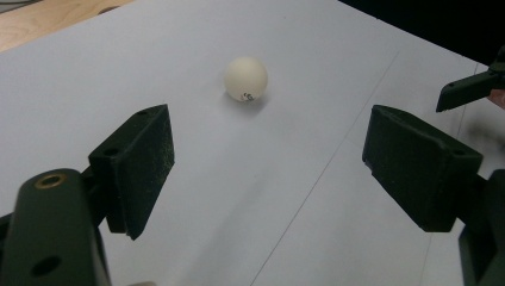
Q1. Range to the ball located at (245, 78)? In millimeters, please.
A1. Around 217 mm.

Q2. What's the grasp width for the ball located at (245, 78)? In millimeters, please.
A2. Around 38 mm.

